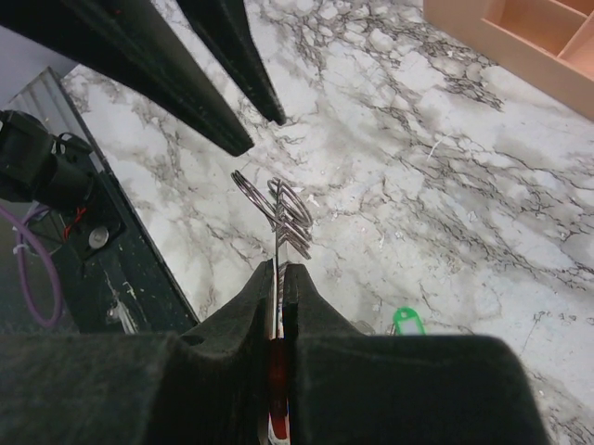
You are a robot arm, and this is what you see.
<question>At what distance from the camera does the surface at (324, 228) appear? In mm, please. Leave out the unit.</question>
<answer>378</answer>
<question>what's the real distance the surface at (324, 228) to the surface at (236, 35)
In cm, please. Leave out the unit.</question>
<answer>29.3</answer>
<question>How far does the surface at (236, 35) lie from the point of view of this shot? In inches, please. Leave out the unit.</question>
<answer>3.7</answer>
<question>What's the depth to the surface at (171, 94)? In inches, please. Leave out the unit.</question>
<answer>3.8</answer>
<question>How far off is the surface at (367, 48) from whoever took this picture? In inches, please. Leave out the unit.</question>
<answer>17.2</answer>
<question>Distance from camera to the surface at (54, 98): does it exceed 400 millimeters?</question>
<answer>yes</answer>
